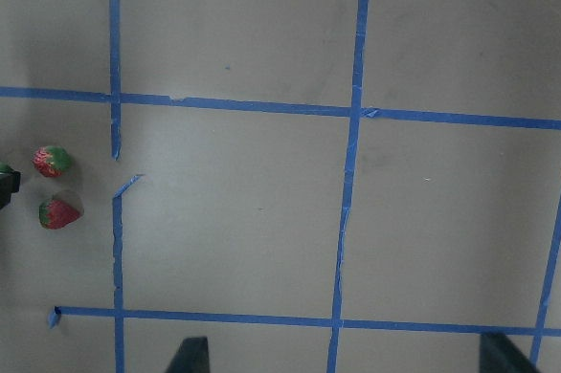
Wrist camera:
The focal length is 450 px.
Centering the tool tip on the strawberry at pixel (x=52, y=160) calls for a sideways translation of 262 mm to the left.
Looking down the gripper's axis, the fingertips are behind the strawberry at pixel (x=52, y=160) by 273 mm.
For pointing at the strawberry at pixel (x=52, y=160), the required shift in the wrist image is up.
